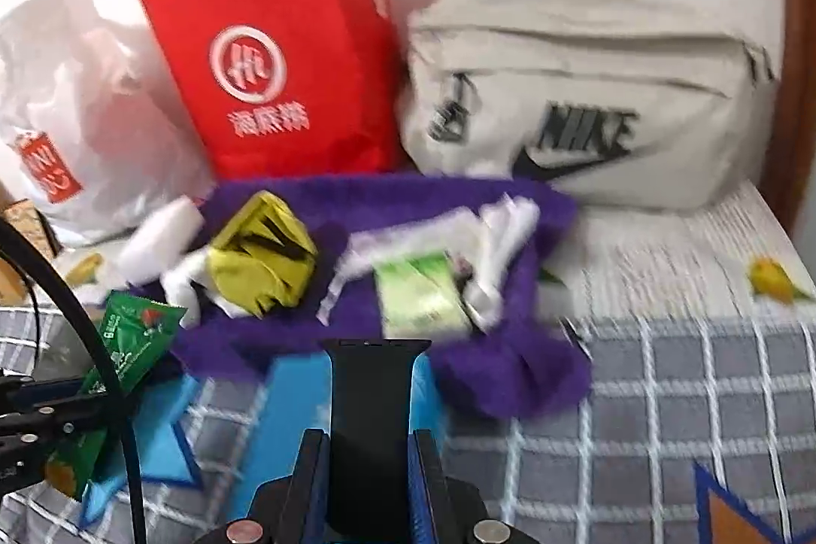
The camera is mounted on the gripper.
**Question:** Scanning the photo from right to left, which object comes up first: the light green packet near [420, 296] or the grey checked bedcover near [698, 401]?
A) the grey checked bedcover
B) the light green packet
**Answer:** A)

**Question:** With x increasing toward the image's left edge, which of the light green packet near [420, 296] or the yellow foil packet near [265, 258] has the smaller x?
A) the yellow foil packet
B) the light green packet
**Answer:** B)

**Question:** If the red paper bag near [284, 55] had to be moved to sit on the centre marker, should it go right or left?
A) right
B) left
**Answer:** A)

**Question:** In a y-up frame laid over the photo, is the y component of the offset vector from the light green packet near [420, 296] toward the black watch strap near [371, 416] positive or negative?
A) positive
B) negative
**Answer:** B)

